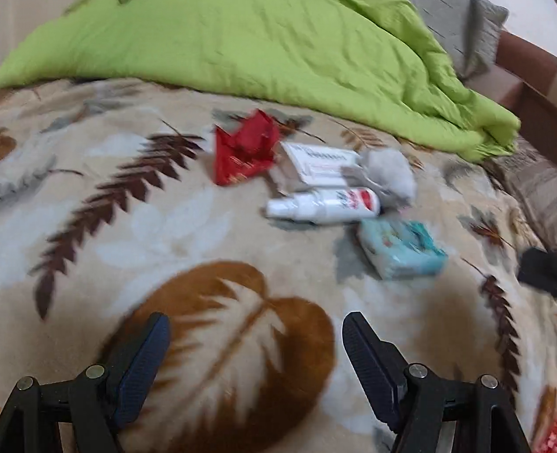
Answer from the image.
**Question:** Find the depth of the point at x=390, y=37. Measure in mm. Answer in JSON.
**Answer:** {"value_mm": 510}

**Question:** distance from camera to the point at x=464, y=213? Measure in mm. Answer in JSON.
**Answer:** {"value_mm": 331}

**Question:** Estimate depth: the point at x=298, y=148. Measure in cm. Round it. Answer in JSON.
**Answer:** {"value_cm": 24}

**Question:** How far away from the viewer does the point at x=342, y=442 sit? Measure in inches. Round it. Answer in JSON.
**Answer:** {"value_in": 4}

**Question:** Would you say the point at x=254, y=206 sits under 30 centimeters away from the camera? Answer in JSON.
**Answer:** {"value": true}

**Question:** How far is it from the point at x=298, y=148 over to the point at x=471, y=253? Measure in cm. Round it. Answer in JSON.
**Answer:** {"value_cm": 23}

